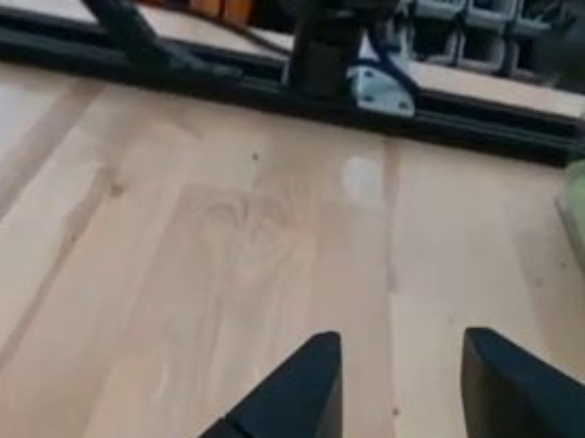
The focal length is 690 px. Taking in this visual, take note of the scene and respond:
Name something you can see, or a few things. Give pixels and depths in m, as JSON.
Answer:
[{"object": "black frame rail", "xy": [141, 45], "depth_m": 0.574}]

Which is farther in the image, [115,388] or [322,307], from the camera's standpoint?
[322,307]

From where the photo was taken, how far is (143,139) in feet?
1.704

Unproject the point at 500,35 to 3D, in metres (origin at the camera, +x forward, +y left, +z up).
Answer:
(2.231, -0.682, 0.599)

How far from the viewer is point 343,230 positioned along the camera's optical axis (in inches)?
18.24

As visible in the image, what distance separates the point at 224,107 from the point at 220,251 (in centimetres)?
19.6

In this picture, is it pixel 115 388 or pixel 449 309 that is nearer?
pixel 115 388

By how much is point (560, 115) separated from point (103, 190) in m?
0.420

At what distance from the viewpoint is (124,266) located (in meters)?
0.399

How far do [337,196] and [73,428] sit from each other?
25.5 centimetres

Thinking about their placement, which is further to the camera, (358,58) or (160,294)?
(358,58)

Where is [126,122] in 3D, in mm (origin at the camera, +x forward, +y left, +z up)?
(536, 125, 73)

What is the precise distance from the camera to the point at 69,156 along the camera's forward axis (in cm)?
48.5

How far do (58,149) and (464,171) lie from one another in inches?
12.24

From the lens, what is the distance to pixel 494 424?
0.283 ft

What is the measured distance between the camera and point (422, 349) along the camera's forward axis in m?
0.380

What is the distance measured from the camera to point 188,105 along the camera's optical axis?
57.6 centimetres

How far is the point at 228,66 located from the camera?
0.610m
